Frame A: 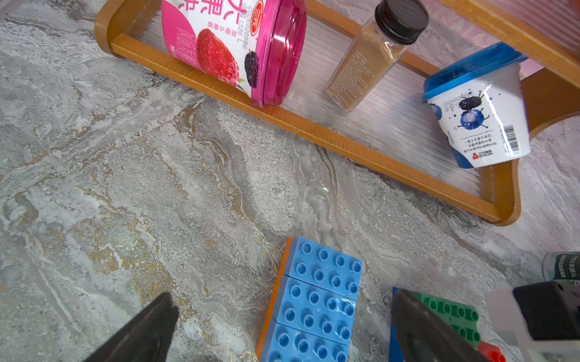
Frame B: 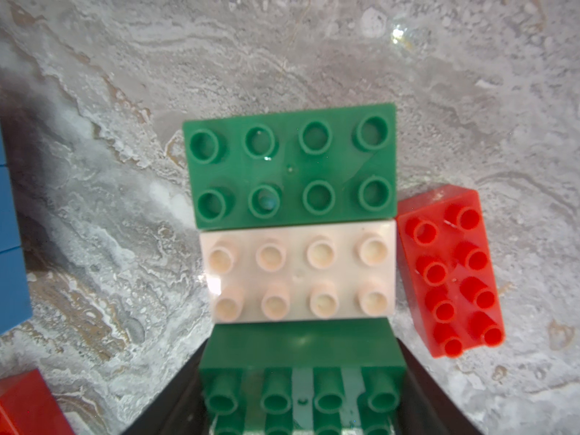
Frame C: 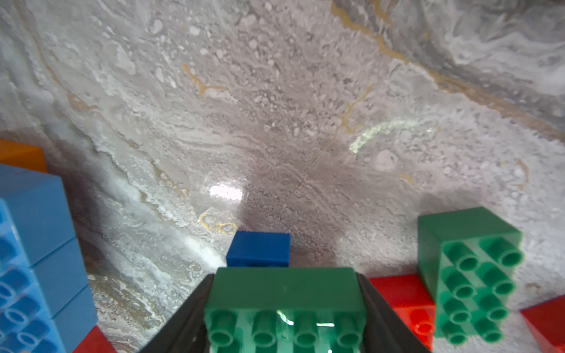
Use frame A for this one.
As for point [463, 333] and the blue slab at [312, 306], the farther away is point [463, 333].
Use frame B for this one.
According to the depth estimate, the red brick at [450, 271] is 4 inches from the camera.
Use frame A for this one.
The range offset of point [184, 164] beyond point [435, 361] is 6 inches.
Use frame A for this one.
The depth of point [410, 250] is 11 inches.
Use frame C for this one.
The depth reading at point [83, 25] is 3 inches.
